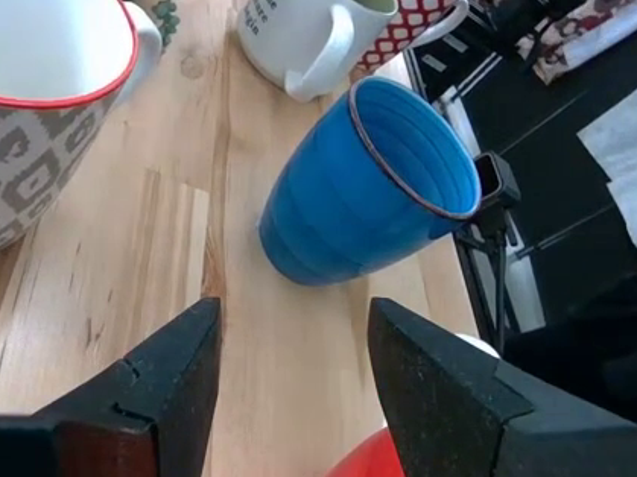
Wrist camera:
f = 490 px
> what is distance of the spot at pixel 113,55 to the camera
6.1 in
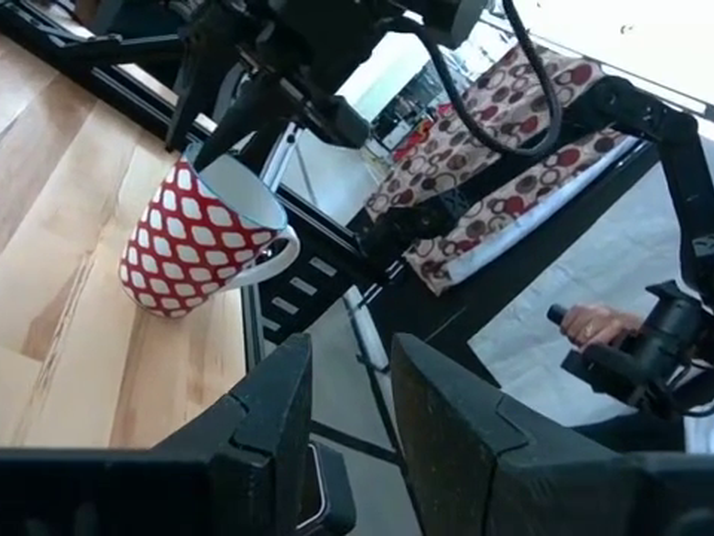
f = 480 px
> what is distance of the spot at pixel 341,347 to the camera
100.3 in
